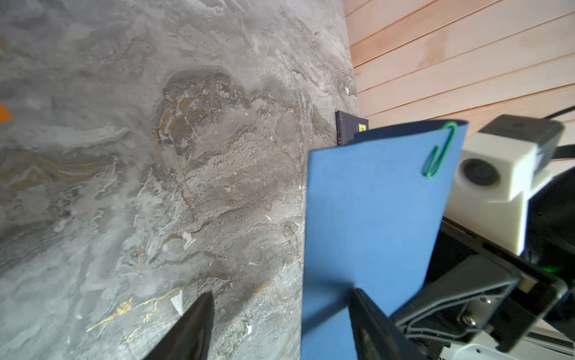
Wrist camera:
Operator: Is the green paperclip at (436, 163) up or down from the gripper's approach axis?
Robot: up
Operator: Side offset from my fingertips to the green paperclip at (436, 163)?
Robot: 66 millimeters to the right
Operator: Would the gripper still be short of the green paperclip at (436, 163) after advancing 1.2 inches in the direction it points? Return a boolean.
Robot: false
